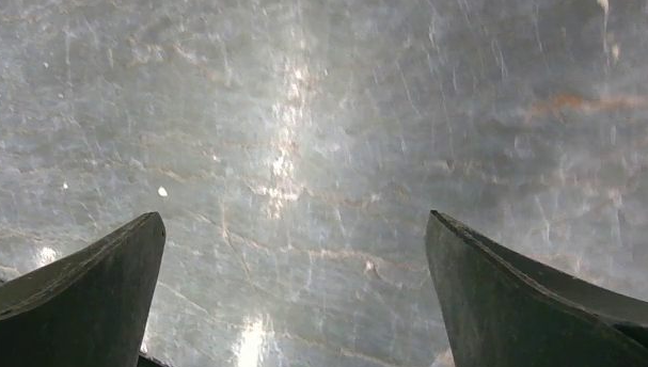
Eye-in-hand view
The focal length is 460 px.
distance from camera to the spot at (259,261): 32.0 centimetres
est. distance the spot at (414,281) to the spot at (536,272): 19.3 centimetres
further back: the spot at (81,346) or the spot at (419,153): the spot at (419,153)
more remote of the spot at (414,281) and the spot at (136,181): the spot at (136,181)
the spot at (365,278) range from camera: 29.6 centimetres
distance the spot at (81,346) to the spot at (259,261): 22.9 centimetres
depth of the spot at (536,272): 9.7 centimetres
